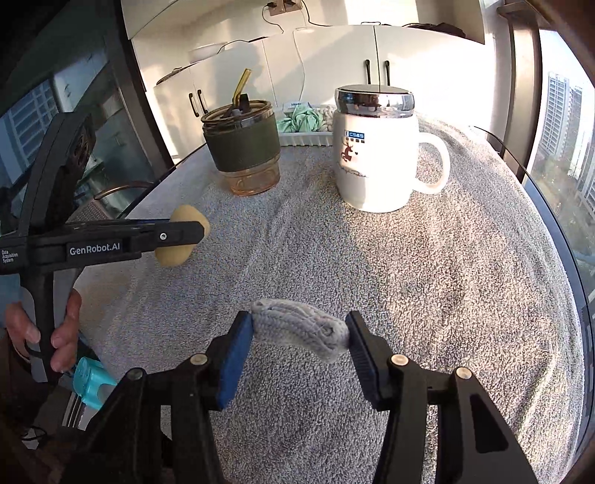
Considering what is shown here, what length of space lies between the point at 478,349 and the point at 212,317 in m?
0.208

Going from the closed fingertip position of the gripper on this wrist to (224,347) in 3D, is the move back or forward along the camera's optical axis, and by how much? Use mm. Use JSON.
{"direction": "back", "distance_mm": 46}

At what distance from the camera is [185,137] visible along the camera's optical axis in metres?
0.980

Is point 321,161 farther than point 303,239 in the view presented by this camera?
Yes

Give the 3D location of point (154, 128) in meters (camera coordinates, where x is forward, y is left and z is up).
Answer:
(0.959, 0.822, 0.744)

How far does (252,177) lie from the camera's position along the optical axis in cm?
25.9

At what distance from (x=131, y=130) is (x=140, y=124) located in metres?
0.061

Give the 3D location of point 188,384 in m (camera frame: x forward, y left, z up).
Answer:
(0.060, 0.036, -0.041)

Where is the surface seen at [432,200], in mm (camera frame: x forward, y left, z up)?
(224, -154, 66)

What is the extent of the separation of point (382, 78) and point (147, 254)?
0.776 m

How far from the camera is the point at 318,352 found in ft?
0.333

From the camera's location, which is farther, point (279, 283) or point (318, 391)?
point (279, 283)

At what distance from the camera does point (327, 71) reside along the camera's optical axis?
0.563 meters

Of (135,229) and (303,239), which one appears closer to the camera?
(135,229)

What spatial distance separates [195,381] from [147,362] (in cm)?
13.9

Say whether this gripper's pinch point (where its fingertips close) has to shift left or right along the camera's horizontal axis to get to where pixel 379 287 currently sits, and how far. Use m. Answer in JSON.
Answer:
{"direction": "right", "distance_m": 0.061}

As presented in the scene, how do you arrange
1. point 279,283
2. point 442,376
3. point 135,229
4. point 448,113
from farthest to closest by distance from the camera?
point 448,113
point 279,283
point 135,229
point 442,376

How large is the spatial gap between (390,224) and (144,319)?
0.258m

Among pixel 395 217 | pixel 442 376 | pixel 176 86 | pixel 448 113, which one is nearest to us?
pixel 442 376

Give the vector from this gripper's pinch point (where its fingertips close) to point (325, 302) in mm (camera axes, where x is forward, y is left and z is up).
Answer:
(39, -19, 4)

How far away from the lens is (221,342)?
0.086 metres

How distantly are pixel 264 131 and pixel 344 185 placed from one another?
0.355ft

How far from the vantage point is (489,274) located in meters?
0.151

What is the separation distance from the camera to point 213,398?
0.198 ft

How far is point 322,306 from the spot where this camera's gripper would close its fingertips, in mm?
40

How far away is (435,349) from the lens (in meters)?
0.127

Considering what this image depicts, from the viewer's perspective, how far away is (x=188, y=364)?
0.070 m
